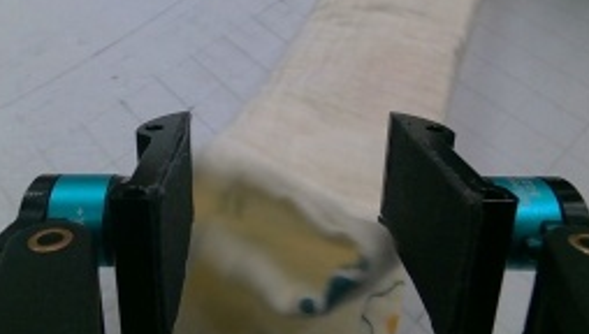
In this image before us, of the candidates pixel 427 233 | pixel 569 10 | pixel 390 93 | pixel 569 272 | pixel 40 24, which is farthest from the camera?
pixel 569 10

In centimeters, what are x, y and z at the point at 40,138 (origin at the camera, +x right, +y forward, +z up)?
(-10.5, 19.7, 1.2)

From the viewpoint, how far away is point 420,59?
220 mm

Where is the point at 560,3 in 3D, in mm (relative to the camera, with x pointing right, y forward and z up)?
(138, 271, 86)

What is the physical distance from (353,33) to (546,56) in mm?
97

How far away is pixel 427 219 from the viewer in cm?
8.8

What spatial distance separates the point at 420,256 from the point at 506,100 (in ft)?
0.53

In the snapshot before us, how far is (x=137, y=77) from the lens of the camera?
0.716 feet

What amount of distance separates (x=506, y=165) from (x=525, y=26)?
9.0 centimetres

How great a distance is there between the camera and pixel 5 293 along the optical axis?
0.06m

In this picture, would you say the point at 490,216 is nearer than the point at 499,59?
Yes

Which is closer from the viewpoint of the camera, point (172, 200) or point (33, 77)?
point (172, 200)

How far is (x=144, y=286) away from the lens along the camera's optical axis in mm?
74

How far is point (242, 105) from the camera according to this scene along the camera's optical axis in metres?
0.21

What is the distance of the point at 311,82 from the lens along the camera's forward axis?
0.20 m

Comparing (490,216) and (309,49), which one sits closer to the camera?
(490,216)

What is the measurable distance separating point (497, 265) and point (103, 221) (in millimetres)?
58

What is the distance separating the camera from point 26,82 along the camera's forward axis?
212mm

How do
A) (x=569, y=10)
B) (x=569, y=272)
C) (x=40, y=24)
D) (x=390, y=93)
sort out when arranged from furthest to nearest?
(x=569, y=10), (x=40, y=24), (x=390, y=93), (x=569, y=272)

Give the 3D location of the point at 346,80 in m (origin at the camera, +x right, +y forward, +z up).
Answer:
(0.021, 0.208, 0.036)

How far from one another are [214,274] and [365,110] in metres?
0.09

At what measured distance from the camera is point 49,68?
0.22 metres

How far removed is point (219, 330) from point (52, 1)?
0.623 ft
